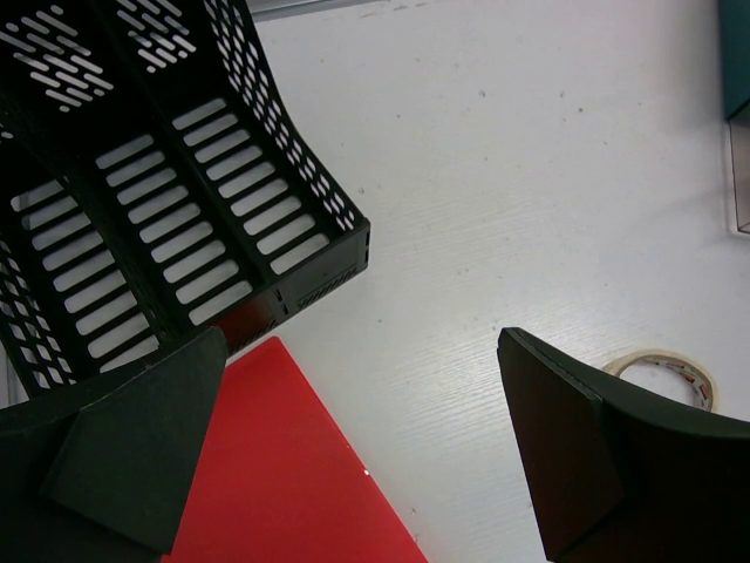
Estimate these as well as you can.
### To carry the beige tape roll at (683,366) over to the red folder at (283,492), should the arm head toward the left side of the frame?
yes

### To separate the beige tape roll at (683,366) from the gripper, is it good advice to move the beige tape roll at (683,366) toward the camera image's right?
yes

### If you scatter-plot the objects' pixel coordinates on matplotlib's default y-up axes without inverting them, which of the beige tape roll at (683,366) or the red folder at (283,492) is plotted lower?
the beige tape roll

